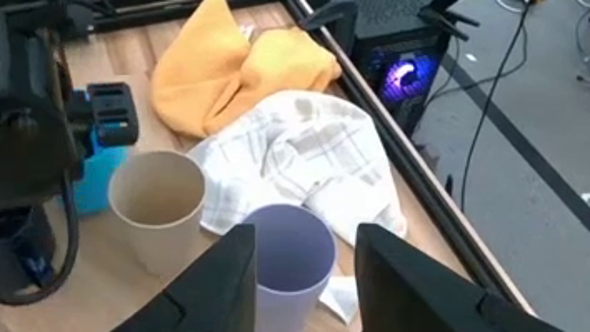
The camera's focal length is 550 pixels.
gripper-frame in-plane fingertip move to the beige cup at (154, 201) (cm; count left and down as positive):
11.0, 16.1
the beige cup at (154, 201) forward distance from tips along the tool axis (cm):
35.6
